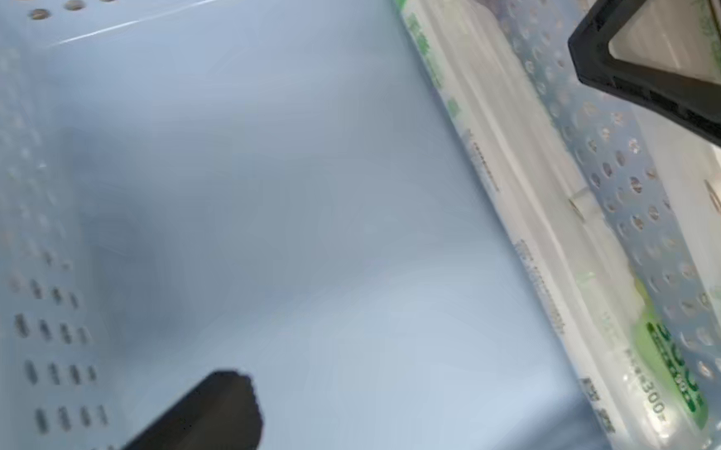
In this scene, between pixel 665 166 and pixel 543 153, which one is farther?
pixel 543 153

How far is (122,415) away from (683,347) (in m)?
0.248

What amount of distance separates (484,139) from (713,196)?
0.468 feet

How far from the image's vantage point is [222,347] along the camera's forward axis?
0.958 ft

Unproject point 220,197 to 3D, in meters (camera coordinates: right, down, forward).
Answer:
(-0.065, -0.016, 0.308)

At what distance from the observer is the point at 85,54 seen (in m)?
0.327

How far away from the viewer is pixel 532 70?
0.952 feet

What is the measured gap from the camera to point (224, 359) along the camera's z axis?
0.954ft

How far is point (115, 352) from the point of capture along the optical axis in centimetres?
29.2

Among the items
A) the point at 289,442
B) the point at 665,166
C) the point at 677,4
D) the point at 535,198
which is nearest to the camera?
the point at 677,4

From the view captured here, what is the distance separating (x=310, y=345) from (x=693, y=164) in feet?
0.646

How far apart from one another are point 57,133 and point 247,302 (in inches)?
4.79

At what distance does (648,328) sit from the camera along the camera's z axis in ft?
0.798

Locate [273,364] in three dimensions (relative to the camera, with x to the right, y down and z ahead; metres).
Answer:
(-0.034, 0.055, 0.289)

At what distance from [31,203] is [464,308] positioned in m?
0.188

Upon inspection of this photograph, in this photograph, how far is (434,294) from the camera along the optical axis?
29.5 cm

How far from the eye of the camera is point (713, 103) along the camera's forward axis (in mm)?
110

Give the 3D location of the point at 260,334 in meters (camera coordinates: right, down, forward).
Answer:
(-0.041, 0.044, 0.293)

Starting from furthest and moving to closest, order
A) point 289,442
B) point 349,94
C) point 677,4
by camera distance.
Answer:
point 349,94, point 289,442, point 677,4

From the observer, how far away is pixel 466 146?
289 mm

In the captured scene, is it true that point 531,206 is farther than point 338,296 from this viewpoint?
No

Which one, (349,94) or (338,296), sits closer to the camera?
(338,296)

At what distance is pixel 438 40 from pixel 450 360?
152mm
